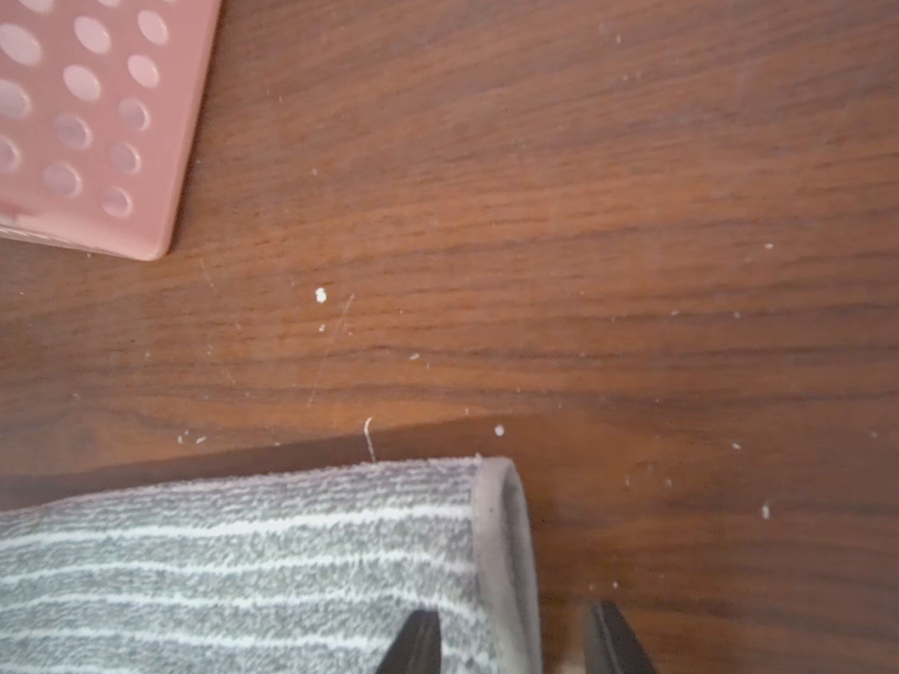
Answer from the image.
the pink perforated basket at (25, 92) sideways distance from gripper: Left by 14.1 centimetres
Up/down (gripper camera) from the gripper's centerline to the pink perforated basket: Up
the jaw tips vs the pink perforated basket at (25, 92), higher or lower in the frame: Lower
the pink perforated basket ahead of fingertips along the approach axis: 9.0 centimetres
